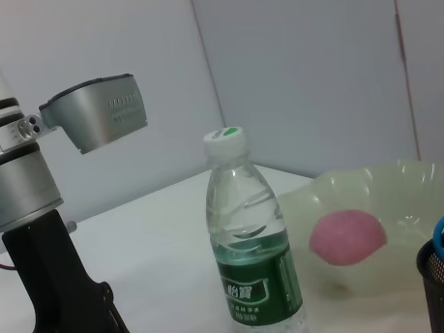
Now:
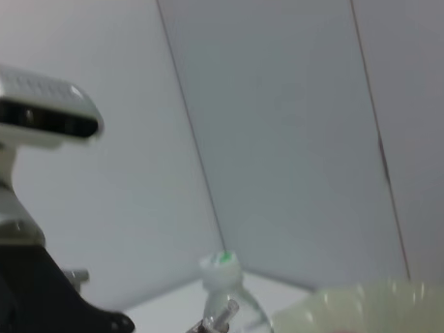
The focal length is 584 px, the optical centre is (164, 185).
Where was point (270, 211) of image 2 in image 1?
[277, 96]
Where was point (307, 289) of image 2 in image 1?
[312, 177]
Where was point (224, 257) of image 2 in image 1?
[229, 132]
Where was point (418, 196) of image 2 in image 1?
[435, 69]
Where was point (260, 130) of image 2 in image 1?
[269, 7]
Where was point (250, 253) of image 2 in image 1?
[255, 141]
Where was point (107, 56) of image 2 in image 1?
out of view
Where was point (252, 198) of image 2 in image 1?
[259, 84]
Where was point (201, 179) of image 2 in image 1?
[206, 66]
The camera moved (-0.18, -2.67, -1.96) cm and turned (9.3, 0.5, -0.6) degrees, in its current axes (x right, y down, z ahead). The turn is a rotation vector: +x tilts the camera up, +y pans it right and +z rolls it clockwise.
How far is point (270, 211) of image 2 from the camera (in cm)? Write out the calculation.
Same point in image 1: (277, 96)
Lens distortion: small
With the camera's turn undone = (277, 96) rotated by (-9.3, -0.5, 0.6) degrees = (271, 193)
Parallax in y = 193 − 211 = -18 px
Pixels from centre = 193 − 185 = 8 px
Depth = (focal length × move down − pixels from centre × move ahead) / parallax = (584 × (-2.67) − 8 × (-1.96)) / (-18) = (-1559.28 − (-15.68)) / (-18) = -1543.6 / (-18) = 85.8 cm
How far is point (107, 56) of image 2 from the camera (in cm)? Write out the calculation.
Same point in image 1: out of view, so can't triangulate
Depth ≈ 91.7 cm
